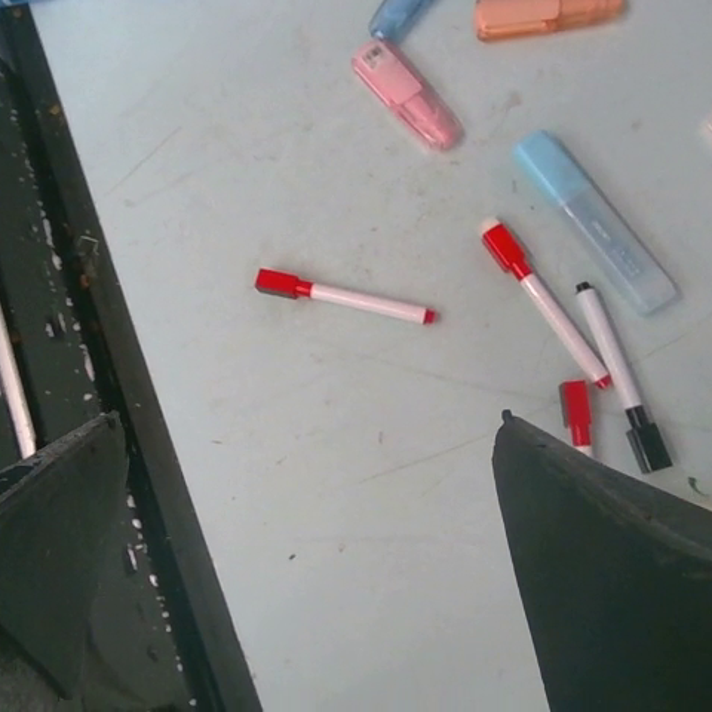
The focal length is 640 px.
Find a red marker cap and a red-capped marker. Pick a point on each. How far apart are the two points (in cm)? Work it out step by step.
Red marker cap: pixel (505, 248), depth ≈ 35.3 cm
Red-capped marker: pixel (285, 285), depth ≈ 37.4 cm
Difference across the image ≈ 12.3 cm
Depth difference = 37.4 - 35.3 = 2.1 cm
Straight-line distance = √(difference across the image² + depth difference²) = √(12.3² + 2.1²) = 12.5 cm
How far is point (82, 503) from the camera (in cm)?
11.8
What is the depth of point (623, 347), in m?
0.34
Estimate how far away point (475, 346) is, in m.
0.36
